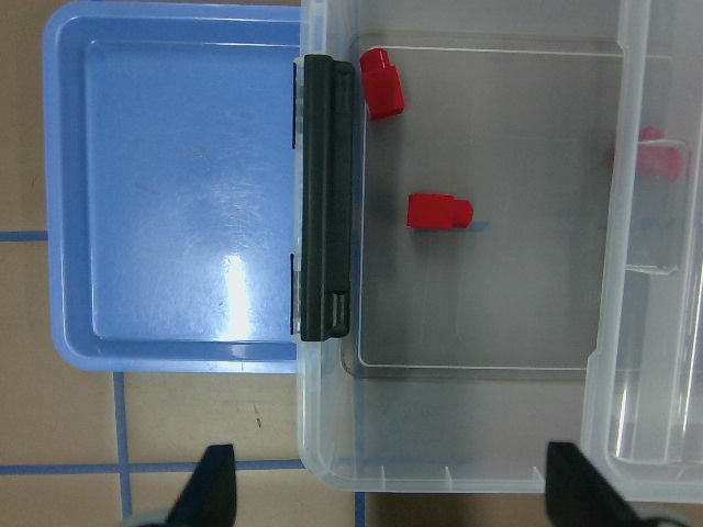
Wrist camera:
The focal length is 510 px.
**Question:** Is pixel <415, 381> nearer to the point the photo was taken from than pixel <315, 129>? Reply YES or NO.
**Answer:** NO

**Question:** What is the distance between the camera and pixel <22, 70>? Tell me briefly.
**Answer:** 473mm from the camera.

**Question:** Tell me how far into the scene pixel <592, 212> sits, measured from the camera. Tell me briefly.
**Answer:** It's roughly 494mm from the lens.

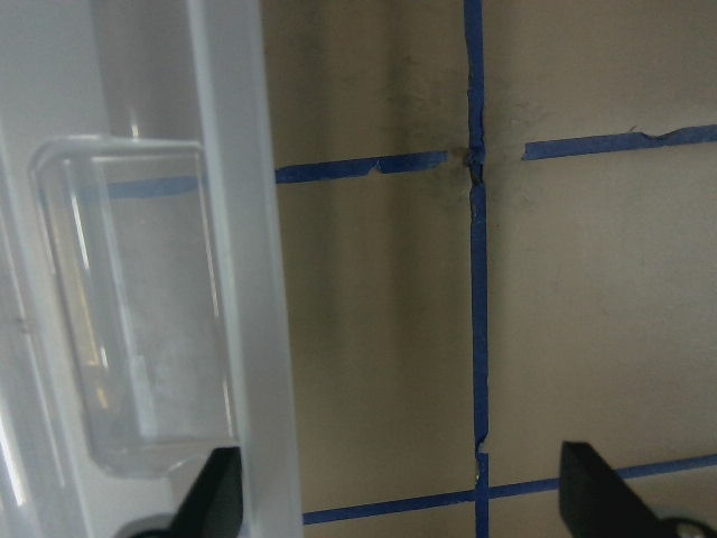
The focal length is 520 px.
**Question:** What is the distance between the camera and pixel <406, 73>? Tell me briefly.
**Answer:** 291mm from the camera.

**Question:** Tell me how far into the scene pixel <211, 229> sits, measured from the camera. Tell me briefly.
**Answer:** It's roughly 300mm from the lens.

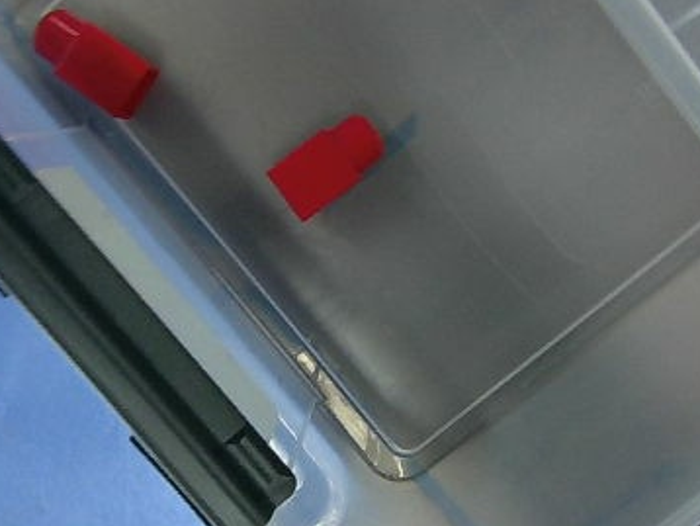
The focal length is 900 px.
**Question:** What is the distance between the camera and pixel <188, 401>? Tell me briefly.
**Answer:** 234mm from the camera.

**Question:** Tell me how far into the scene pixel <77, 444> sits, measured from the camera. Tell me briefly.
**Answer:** It's roughly 429mm from the lens.

